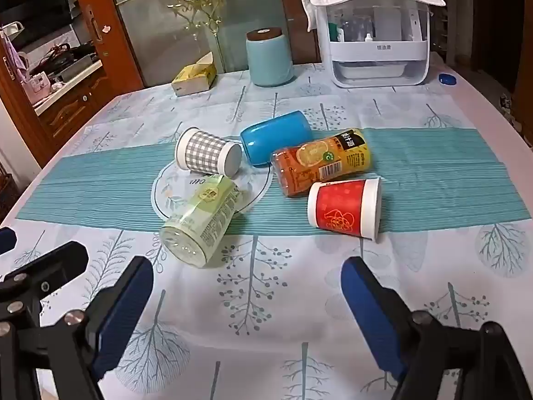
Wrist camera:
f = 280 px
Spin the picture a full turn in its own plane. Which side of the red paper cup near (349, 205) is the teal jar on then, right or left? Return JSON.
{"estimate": "left"}
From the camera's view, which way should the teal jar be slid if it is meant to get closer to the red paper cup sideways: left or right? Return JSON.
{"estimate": "right"}
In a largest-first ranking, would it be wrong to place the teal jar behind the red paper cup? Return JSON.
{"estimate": "yes"}
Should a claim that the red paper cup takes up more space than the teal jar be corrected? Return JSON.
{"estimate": "yes"}
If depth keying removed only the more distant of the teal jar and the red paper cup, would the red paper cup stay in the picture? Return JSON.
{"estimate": "yes"}
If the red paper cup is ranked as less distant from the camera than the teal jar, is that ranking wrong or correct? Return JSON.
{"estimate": "correct"}
